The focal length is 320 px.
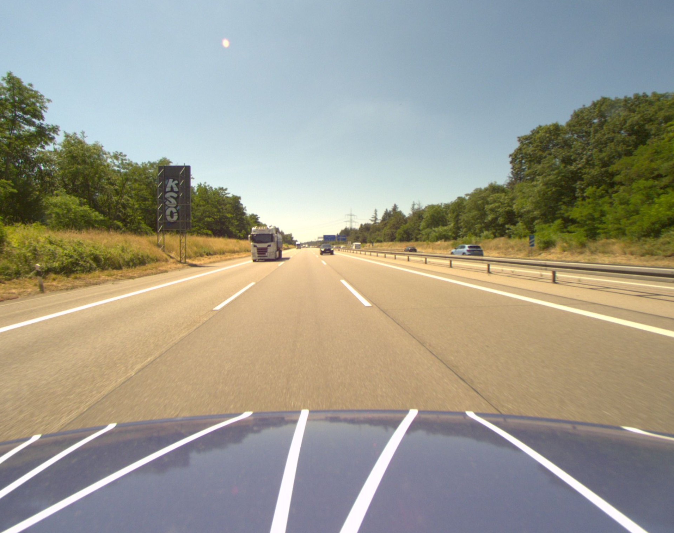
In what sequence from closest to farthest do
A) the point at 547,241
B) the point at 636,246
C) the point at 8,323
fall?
1. the point at 8,323
2. the point at 636,246
3. the point at 547,241

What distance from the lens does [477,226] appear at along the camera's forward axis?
77.5 metres

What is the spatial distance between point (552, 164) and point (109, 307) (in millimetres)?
59468

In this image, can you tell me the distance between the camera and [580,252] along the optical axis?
36.9 meters

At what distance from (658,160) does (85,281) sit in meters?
54.0

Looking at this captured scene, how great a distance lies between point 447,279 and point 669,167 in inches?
1478

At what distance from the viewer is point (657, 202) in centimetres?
3143

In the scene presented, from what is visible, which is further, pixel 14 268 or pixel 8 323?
pixel 14 268

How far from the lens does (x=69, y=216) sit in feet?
94.9

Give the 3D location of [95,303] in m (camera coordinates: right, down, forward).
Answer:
(-7.88, 1.18, 9.70)

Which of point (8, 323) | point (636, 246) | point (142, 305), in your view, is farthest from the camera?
point (636, 246)

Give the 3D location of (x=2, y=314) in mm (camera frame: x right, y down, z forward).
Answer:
(-9256, 1341, 8011)

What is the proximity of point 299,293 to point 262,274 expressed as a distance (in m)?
7.70

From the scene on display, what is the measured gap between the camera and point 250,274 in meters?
18.6

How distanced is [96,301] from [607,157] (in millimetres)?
57288

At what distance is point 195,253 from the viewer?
33.4 meters

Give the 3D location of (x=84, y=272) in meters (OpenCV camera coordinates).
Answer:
(-13.05, 0.31, 15.22)

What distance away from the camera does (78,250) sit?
613 inches

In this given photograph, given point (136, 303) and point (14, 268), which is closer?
point (136, 303)

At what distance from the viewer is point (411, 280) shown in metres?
13.9

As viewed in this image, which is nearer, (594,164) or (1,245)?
(1,245)

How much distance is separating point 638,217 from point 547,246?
32.7ft

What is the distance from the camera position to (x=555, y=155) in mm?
54811
